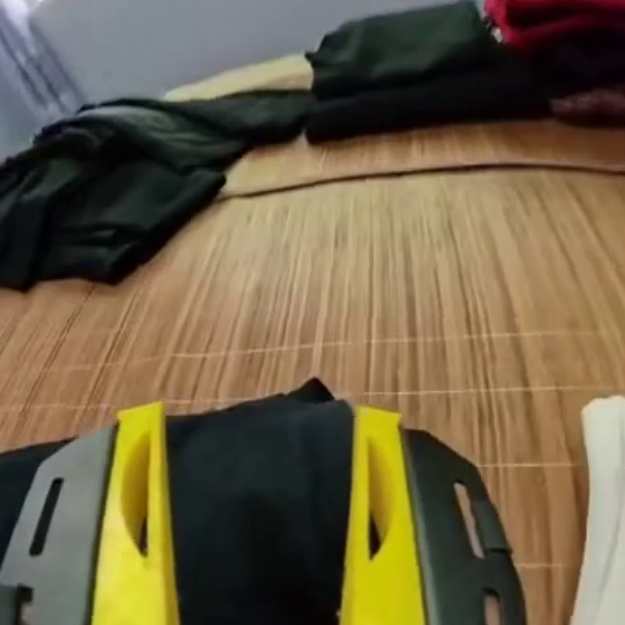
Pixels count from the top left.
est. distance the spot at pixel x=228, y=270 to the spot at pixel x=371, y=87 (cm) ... 41.0
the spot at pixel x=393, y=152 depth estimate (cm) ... 65.4
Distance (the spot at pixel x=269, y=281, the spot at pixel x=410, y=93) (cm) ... 41.6
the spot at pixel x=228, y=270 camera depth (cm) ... 54.7
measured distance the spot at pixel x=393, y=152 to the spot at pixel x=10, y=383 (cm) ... 65.4
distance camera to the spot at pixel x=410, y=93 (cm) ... 67.2
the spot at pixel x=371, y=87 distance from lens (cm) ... 69.5
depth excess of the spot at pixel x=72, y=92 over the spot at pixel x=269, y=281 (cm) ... 159.8
